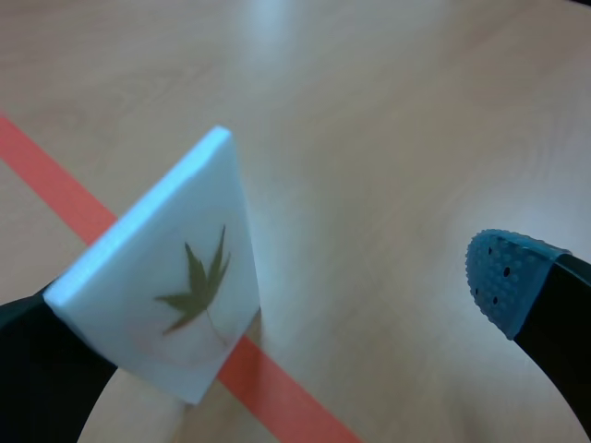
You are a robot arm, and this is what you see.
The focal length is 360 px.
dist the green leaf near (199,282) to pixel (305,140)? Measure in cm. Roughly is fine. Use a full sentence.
As the crow flies, the green leaf near (199,282) to pixel (305,140) is 16 centimeters.
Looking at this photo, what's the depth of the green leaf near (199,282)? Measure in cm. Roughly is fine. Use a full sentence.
Along the camera's viewing axis, the green leaf near (199,282) is 10 centimeters out.
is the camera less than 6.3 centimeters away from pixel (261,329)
no
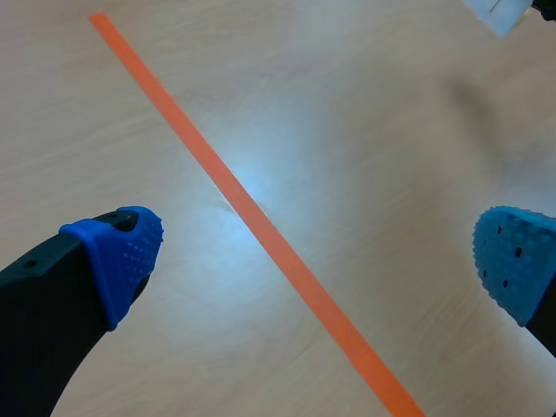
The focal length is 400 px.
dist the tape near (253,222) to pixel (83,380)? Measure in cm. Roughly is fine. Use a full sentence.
As the crow flies, the tape near (253,222) to pixel (83,380) is 17 centimeters.
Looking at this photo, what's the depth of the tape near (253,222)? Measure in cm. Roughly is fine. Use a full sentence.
Along the camera's viewing axis, the tape near (253,222) is 35 centimeters out.
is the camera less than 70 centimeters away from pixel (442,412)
yes
